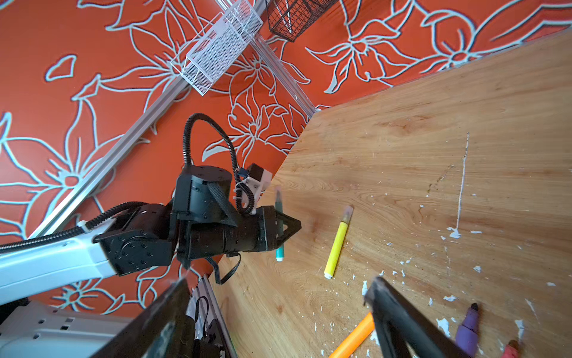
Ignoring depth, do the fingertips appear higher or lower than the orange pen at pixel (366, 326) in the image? higher
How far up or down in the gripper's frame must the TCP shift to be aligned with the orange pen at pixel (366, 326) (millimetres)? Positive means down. 197
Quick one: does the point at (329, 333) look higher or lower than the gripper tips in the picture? lower
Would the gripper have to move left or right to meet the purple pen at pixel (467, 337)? right
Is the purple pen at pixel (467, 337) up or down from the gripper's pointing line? down
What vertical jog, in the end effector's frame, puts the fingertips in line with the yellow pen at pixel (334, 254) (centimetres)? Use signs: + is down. 19.8
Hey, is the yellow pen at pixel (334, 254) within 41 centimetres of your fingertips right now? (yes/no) yes
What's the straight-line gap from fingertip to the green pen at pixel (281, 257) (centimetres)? 30.6
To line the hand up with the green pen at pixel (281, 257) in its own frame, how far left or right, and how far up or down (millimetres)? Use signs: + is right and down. (6, 220)
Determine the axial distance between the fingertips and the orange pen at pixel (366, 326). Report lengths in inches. 3.4
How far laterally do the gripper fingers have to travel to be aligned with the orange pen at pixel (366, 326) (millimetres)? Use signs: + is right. 116
